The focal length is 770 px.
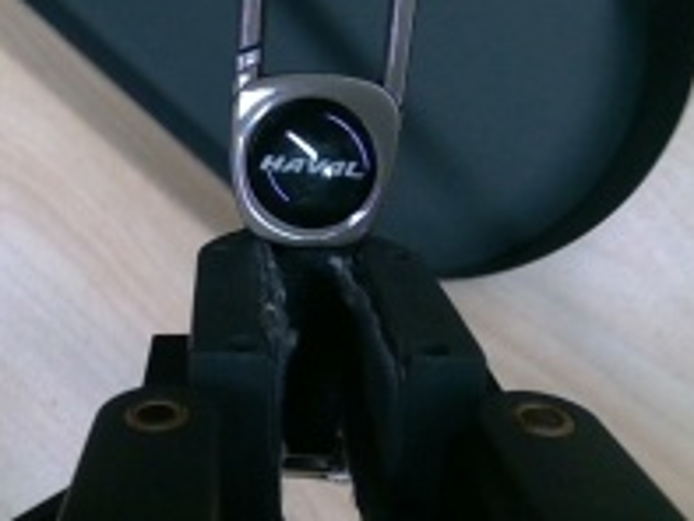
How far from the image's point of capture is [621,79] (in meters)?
0.260

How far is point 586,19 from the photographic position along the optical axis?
258 millimetres

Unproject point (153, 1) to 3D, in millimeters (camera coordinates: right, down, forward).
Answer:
(-61, -82, 237)

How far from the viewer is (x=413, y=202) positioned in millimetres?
251

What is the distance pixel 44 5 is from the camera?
0.231 m

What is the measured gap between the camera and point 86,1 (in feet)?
0.766

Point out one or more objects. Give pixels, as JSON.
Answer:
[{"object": "round black badge", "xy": [315, 163]}]

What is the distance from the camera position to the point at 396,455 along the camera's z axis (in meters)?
0.079

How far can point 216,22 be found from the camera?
0.240m

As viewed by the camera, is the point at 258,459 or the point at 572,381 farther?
the point at 572,381

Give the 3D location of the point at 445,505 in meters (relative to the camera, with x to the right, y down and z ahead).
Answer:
(0.010, 0.025, 0.081)

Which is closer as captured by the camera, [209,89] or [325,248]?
[325,248]

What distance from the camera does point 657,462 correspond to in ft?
0.879

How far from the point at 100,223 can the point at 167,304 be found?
34 mm

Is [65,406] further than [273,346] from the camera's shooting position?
Yes

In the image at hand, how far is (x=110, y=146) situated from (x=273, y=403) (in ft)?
0.594

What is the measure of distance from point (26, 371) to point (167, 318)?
49 millimetres

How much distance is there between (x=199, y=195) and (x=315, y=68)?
55 millimetres
